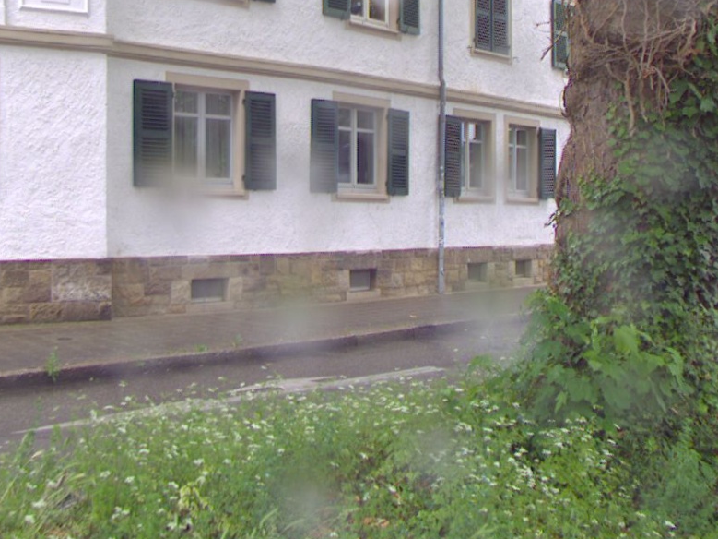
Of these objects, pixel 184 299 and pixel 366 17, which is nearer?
pixel 184 299

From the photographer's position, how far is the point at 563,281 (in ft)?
16.7

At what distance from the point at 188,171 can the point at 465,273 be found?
6.53 m

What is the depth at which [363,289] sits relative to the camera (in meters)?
16.4

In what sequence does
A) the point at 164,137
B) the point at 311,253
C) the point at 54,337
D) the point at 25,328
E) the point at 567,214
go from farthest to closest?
1. the point at 311,253
2. the point at 164,137
3. the point at 25,328
4. the point at 54,337
5. the point at 567,214

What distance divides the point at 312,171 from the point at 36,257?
504cm

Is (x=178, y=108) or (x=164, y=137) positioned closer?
(x=164, y=137)

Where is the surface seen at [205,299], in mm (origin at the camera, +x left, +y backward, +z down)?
(2367, -14020, 445)

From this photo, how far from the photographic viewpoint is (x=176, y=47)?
43.8ft

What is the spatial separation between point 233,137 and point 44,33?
3.51 metres

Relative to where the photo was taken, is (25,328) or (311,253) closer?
(25,328)

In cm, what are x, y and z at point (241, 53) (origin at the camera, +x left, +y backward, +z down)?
(185, -1408, -326)

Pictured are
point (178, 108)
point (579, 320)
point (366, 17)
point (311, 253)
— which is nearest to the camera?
point (579, 320)

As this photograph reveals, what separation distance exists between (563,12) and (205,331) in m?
7.43

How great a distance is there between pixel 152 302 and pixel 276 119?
11.6ft

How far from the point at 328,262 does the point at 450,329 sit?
293cm

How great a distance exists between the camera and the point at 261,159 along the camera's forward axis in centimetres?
1451

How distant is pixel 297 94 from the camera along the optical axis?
1501cm

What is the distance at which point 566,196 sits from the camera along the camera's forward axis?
521 centimetres

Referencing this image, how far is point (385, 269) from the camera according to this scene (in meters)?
16.7

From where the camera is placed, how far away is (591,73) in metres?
5.10

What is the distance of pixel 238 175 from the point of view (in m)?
14.4

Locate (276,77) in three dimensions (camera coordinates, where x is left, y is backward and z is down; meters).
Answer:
(1.33, -14.70, -3.01)
